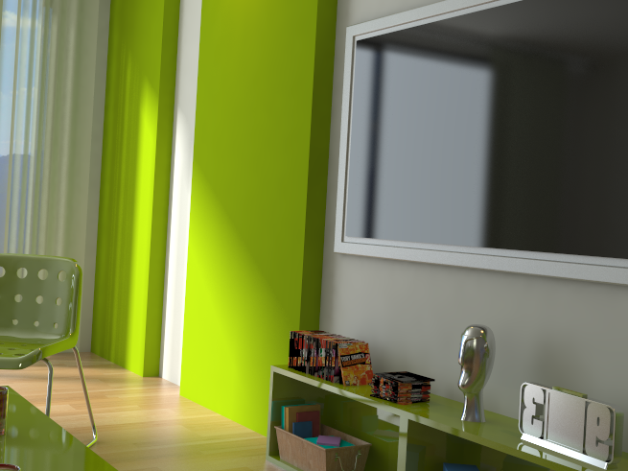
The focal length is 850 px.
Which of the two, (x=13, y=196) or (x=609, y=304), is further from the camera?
(x=13, y=196)

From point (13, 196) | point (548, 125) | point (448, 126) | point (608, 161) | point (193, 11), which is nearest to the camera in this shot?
point (608, 161)

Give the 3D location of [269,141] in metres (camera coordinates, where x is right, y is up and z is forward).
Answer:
(-0.20, 0.43, 3.85)

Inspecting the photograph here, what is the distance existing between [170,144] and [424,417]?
2787 millimetres

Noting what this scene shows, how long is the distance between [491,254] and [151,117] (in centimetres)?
274

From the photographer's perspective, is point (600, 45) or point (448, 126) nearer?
point (600, 45)

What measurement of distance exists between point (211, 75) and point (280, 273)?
48.6 inches

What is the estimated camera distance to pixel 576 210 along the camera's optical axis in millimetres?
2544

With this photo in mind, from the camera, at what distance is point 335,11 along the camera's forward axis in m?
3.62

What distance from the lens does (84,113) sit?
213 inches

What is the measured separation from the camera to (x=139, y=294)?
501 centimetres

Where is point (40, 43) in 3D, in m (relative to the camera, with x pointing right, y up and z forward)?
(-1.72, 1.21, 5.22)

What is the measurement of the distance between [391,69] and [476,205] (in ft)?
2.31

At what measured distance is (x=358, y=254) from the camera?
3395mm

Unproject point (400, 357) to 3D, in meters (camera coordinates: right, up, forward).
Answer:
(0.32, -0.45, 3.21)

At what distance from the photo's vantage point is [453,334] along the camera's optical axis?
9.81 ft

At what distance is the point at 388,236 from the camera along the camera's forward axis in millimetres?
3244

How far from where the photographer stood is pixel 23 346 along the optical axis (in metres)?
3.30

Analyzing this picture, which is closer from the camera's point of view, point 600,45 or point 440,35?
point 600,45

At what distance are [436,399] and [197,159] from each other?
80.6 inches

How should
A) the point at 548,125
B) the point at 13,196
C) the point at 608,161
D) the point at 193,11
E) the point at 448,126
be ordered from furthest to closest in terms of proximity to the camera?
the point at 13,196
the point at 193,11
the point at 448,126
the point at 548,125
the point at 608,161

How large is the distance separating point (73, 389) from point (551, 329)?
275 centimetres

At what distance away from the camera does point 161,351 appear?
4.96 metres
